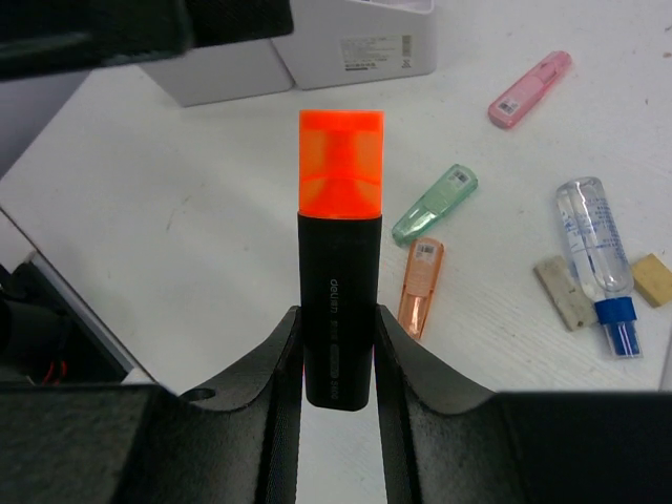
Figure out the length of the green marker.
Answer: 8.6 centimeters or so.
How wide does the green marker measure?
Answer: I'd say 2.4 centimeters.
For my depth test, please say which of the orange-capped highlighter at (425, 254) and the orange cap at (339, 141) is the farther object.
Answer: The orange-capped highlighter is farther.
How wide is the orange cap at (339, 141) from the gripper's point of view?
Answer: The orange cap at (339, 141): about 2.5 centimeters.
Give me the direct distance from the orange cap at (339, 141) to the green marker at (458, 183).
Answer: Approximately 24.6 centimeters.
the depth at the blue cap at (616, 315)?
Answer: Around 27.4 centimeters.
